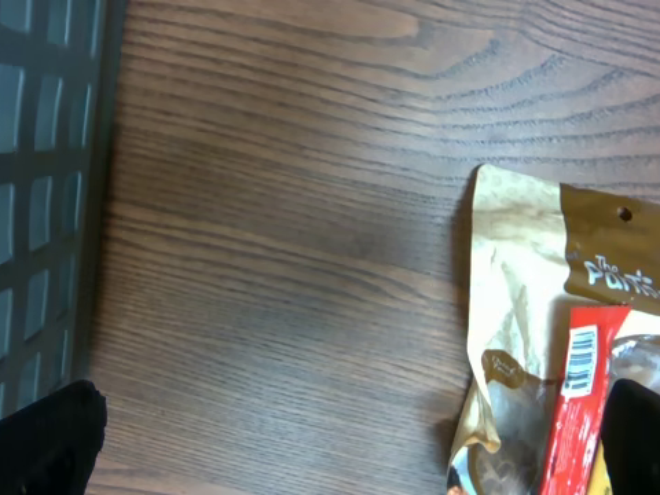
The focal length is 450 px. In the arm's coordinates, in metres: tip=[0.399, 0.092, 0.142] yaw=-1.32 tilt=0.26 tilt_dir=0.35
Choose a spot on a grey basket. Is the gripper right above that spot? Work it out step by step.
Grey basket: at (10, 66)
Spot straight below the gripper: (349, 256)
Gap right in the image ~ -0.102 m
Gap up in the image ~ 0.079 m
Image right, in the arm's axes = (cos(yaw), sin(yaw)) = (cos(-1.32), sin(-1.32)) = (0.248, -0.969)
Image up, in the arm's axes = (-sin(yaw), cos(yaw)) = (0.969, 0.248)
Move = gap right * image right + gap up * image up = -0.102 * (0.248, -0.969) + 0.079 * (0.969, 0.248) = (0.051, 0.118) m
Target = tip + move = (0.399, 0.092) + (0.051, 0.118) = (0.450, 0.210) m
Length of the move = sqrt(0.051**2 + 0.118**2) = 0.129 m
Lined up (within 0.02 m)? 0.129 >= 0.02, so no
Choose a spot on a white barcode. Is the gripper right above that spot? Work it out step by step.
White barcode: at (582, 343)
Spot straight below the gripper: (349, 256)
Gap right in the image ~ 0.105 m
Gap up in the image ~ -0.027 m
Image right, in the arm's axes = (cos(yaw), sin(yaw)) = (cos(-1.32), sin(-1.32)) = (0.248, -0.969)
Image up, in the arm's axes = (-sin(yaw), cos(yaw)) = (0.969, 0.248)
Move = gap right * image right + gap up * image up = 0.105 * (0.248, -0.969) + (-0.027) * (0.969, 0.248) = (0.000, -0.108) m
Target = tip + move = (0.399, 0.092) + (0.000, -0.108) = (0.399, -0.016) m
Length of the move = sqrt(0.000**2 + (-0.108)**2) = 0.108 m
Lined up (within 0.02 m)? 0.108 >= 0.02, so no
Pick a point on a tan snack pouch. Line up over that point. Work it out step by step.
Tan snack pouch: at (576, 246)
Spot straight below the gripper: (349, 256)
Gap right in the image ~ 0.108 m
Gap up in the image ~ 0.011 m
Image right, in the arm's axes = (cos(yaw), sin(yaw)) = (cos(-1.32), sin(-1.32)) = (0.248, -0.969)
Image up, in the arm's axes = (-sin(yaw), cos(yaw)) = (0.969, 0.248)
Move = gap right * image right + gap up * image up = 0.108 * (0.248, -0.969) + 0.011 * (0.969, 0.248) = (0.037, -0.102) m
Target = tip + move = (0.399, 0.092) + (0.037, -0.102) = (0.436, -0.010) m
Length of the move = sqrt(0.037**2 + (-0.102)**2) = 0.109 m
Lined up already (within 0.02 m)? 0.109 >= 0.02, so no
